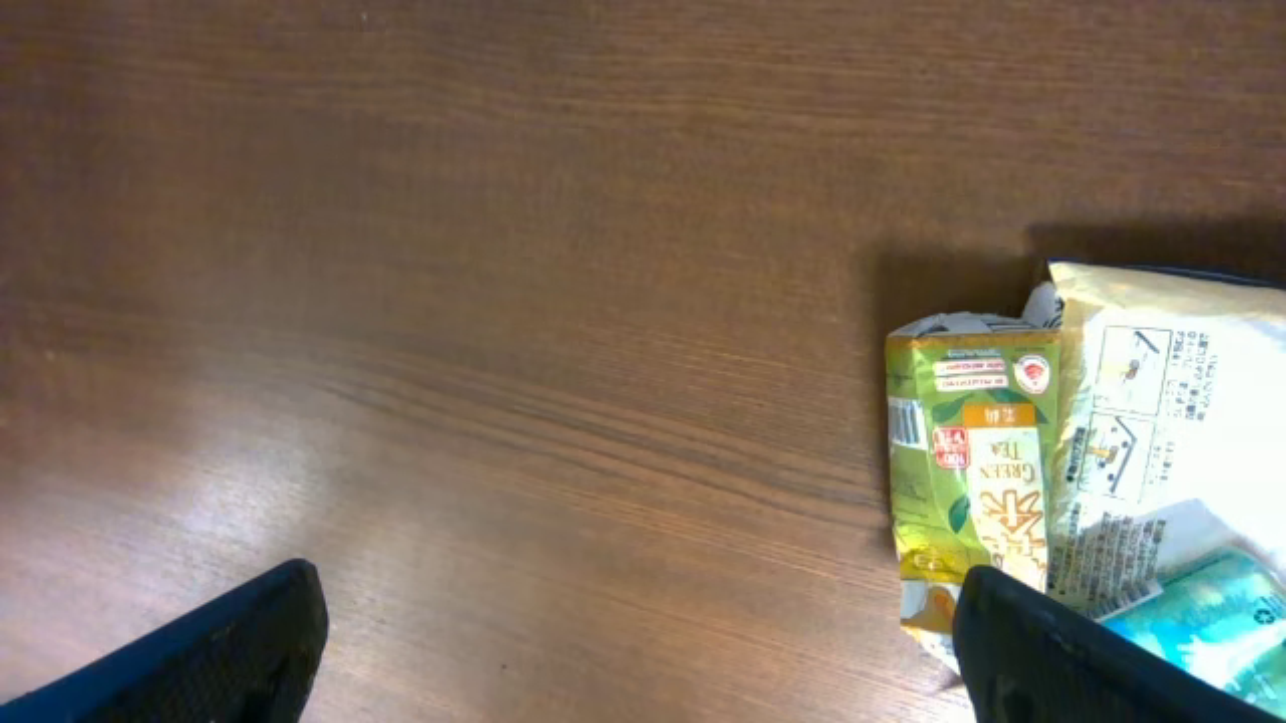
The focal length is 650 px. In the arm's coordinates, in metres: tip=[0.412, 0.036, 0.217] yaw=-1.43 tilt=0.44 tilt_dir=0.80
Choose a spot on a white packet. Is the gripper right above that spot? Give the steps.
White packet: pixel (1170, 410)
Spot straight below the gripper: (770, 393)
Offset right in the picture ≈ 0.143 m
Offset up in the picture ≈ 0.005 m, ignoring height (the point only appears below the landing spot because of the viewpoint)
Picture right, in the arm's axes = (cos(yaw), sin(yaw)) = (cos(-1.43), sin(-1.43)) = (0.140, -0.990)
Picture up, in the arm's axes = (-sin(yaw), cos(yaw)) = (0.990, 0.140)
Move = offset right × picture right + offset up × picture up = 0.143 × (0.140, -0.990) + 0.005 × (0.990, 0.140) = (0.025, -0.141) m
Goal = tip + move = (0.412, 0.036) + (0.025, -0.141) = (0.437, -0.105) m
Distance to move = √(0.025² + (-0.141)²) = 0.143 m
Lined up (within 0.02 m)? 0.143 ≥ 0.02, so no
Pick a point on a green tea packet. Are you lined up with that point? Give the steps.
Green tea packet: pixel (973, 472)
Spot straight below the gripper: (770, 393)
Offset right in the picture ≈ 0.078 m
Offset up in the picture ≈ -0.018 m
Picture right, in the arm's axes = (cos(yaw), sin(yaw)) = (cos(-1.43), sin(-1.43)) = (0.140, -0.990)
Picture up, in the arm's axes = (-sin(yaw), cos(yaw)) = (0.990, 0.140)
Move = offset right × picture right + offset up × picture up = 0.078 × (0.140, -0.990) + (-0.018) × (0.990, 0.140) = (-0.007, -0.080) m
Goal = tip + move = (0.412, 0.036) + (-0.007, -0.080) = (0.405, -0.044) m
Distance to move = √((-0.007)² + (-0.080)²) = 0.080 m
Lined up (within 0.02 m)? 0.080 ≥ 0.02, so no
